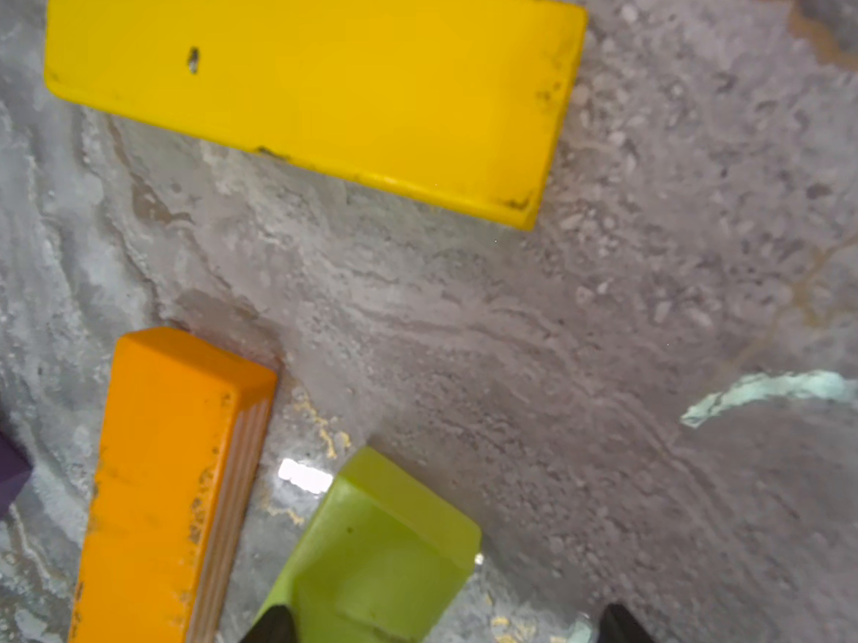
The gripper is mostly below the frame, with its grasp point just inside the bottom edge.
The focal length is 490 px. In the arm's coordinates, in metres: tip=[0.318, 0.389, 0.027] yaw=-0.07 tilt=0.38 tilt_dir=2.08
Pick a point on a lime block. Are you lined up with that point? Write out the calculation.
Lime block: at (383, 571)
Going straight down, the gripper lands at: (443, 636)
Gap right in the picture ≈ -0.010 m
Gap up in the picture ≈ 0.013 m
Picture right, in the arm's axes = (cos(yaw), sin(yaw)) = (cos(-0.07), sin(-0.07)) = (0.998, -0.070)
Picture up, in the arm's axes = (-sin(yaw), cos(yaw)) = (0.070, 0.998)
Move = gap right · picture right + gap up · picture up = -0.010 · (0.998, -0.070) + 0.013 · (0.070, 0.998) = (-0.009, 0.014) m
Target = tip + move = (0.318, 0.389) + (-0.009, 0.014) = (0.309, 0.403) m
Length of the move = √((-0.009)² + 0.014²) = 0.017 m
Lined up (within 0.02 m)? 0.017 < 0.02, so yes
